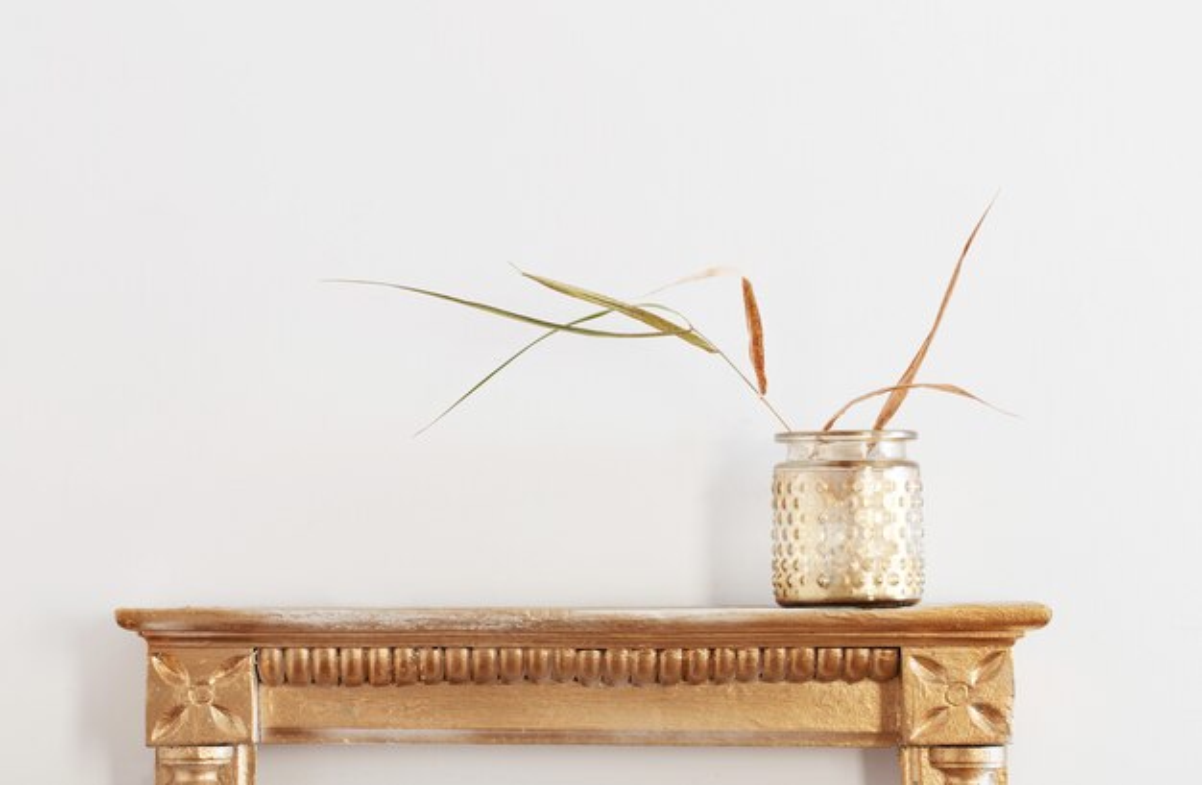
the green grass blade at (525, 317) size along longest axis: 0.29 meters
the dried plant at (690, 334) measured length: 0.54 meters
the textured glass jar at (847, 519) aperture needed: 0.12 meters
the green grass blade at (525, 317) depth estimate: 2.02 meters
